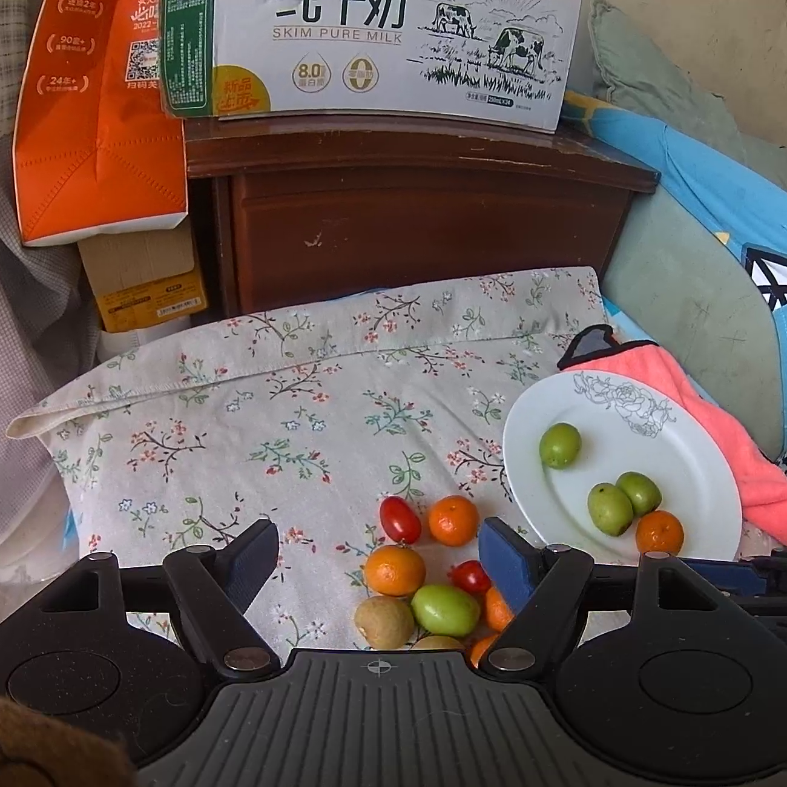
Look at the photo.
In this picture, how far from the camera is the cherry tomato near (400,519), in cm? Approx. 24.7 cm
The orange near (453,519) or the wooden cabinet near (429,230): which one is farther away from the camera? The wooden cabinet
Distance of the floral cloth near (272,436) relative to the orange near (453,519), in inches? Approx. 5.3 in
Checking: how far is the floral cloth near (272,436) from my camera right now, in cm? Approx. 29.9 cm
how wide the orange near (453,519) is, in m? Approx. 0.029 m
